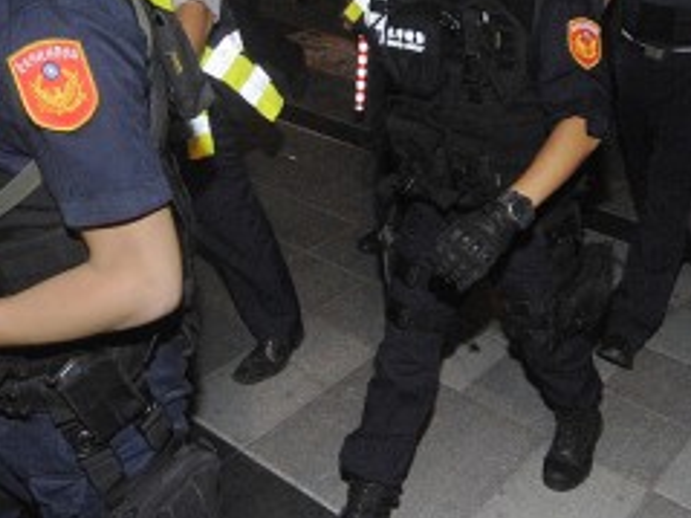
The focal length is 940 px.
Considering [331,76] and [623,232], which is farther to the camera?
[331,76]

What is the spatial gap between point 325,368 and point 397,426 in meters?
1.10

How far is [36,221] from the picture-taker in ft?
5.19

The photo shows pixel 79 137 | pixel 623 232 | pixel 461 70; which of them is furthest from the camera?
pixel 623 232

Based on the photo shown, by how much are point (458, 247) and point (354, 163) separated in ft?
11.6

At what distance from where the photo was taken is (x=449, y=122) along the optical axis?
9.21 feet

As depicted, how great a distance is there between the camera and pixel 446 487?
3393mm

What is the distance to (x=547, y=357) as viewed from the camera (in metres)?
3.16

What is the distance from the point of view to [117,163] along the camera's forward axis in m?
1.44

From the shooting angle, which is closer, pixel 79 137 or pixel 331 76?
pixel 79 137

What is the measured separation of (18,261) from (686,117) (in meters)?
2.98

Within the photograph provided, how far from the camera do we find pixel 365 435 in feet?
9.85

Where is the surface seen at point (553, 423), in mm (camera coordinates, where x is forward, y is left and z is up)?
(3752, -806, -635)

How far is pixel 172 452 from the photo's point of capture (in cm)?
187

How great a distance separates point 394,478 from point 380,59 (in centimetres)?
132

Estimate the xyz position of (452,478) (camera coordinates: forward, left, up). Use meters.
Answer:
(3.43, -0.38, -0.78)

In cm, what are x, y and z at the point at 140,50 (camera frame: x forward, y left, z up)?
(152, 34, 34)

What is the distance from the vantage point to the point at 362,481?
3011 millimetres

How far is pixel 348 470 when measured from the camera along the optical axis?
9.92 feet

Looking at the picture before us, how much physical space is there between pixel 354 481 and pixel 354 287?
1692mm

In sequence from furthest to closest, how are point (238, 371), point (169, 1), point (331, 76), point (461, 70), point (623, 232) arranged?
point (331, 76) → point (623, 232) → point (238, 371) → point (169, 1) → point (461, 70)

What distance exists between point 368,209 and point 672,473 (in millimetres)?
2406

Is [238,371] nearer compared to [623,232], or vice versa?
[238,371]
